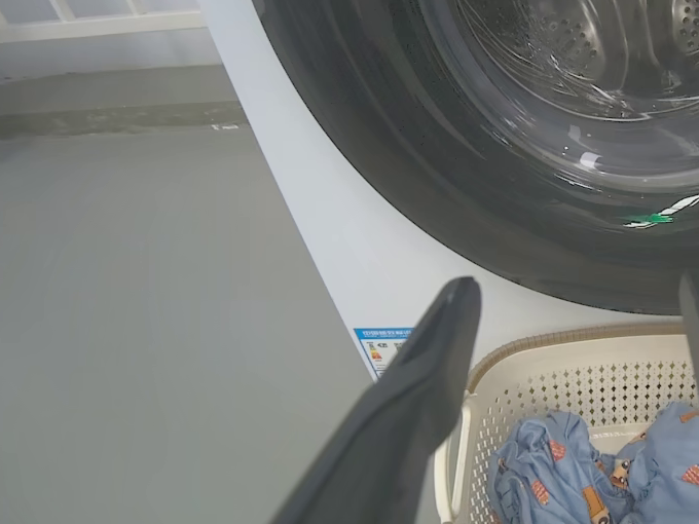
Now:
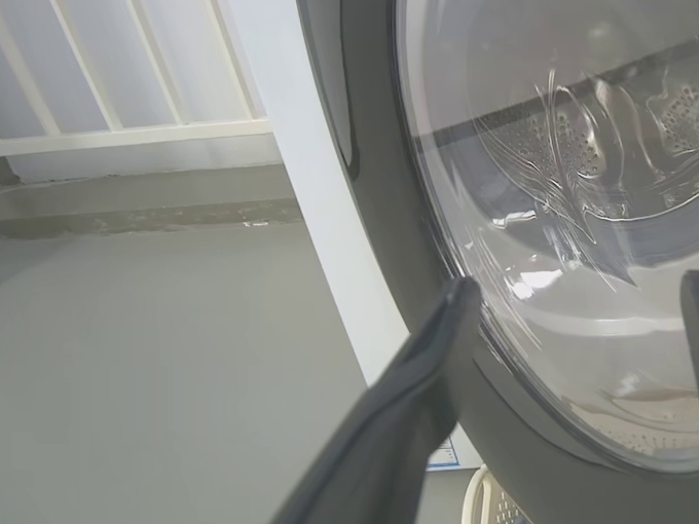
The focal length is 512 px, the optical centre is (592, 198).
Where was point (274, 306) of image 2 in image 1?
[245, 215]
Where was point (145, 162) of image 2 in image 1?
[103, 58]
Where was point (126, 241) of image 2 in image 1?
[89, 143]
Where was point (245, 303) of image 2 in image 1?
[214, 211]
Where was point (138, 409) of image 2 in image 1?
[100, 319]
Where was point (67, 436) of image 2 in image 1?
[25, 345]
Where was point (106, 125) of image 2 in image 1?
[55, 15]
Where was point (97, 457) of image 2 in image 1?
[56, 368]
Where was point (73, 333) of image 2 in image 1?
[32, 238]
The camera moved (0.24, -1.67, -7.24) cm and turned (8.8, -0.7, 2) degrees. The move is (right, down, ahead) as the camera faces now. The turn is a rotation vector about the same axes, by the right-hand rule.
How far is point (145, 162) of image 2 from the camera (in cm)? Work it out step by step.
Same point in image 1: (103, 58)
Lens distortion: too large to triangulate
Estimated depth ≈ 124.3 cm
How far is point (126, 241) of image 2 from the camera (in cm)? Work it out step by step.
Same point in image 1: (89, 143)
Lens distortion: too large to triangulate
Estimated depth ≈ 118.9 cm
